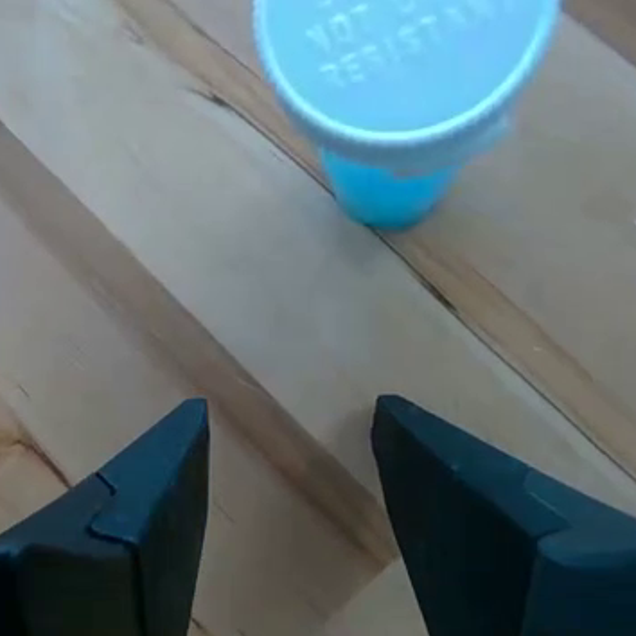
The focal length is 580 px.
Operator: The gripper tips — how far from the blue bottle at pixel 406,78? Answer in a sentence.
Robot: Distance from the claw tips to the blue bottle at pixel 406,78 is estimated at 7.0cm.
